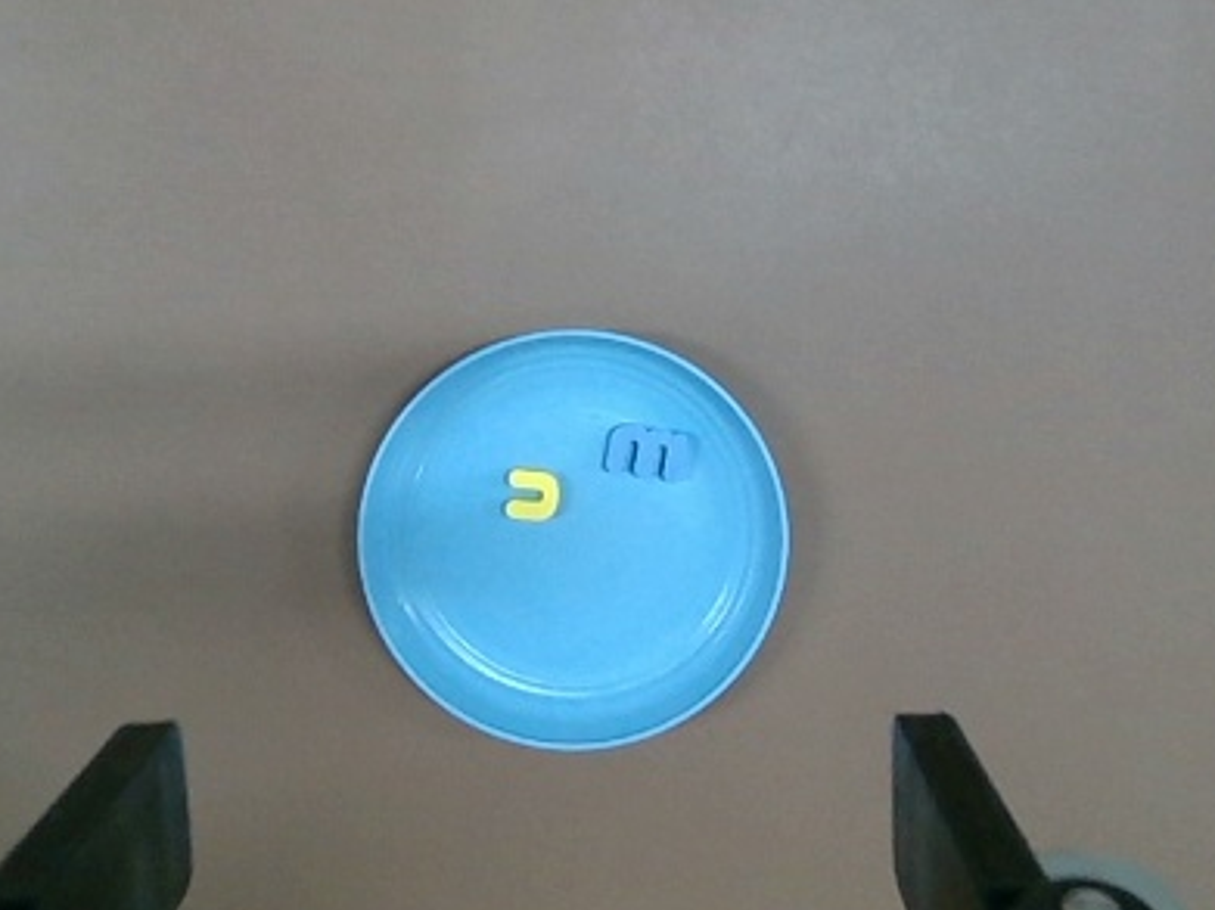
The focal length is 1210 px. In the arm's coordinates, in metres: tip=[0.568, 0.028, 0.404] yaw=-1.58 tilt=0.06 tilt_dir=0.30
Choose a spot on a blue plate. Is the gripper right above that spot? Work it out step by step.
Blue plate: pixel (570, 510)
Going straight down, the gripper lands at: (607, 373)
Offset right in the picture: about -0.019 m
Offset up in the picture: about -0.066 m
Picture right, in the arm's axes = (cos(yaw), sin(yaw)) = (cos(-1.58), sin(-1.58)) = (-0.009, -1.000)
Picture up, in the arm's axes = (-sin(yaw), cos(yaw)) = (1.000, -0.009)
Move = offset right * picture right + offset up * picture up = -0.019 * (-0.009, -1.000) + (-0.066) * (1.000, -0.009) = (-0.066, 0.020) m
Goal = tip + move = (0.568, 0.028) + (-0.066, 0.020) = (0.502, 0.048) m
Length of the move = sqrt((-0.066)^2 + 0.020^2) = 0.069 m
Lined up (within 0.02 m)? 0.069 >= 0.02, so no
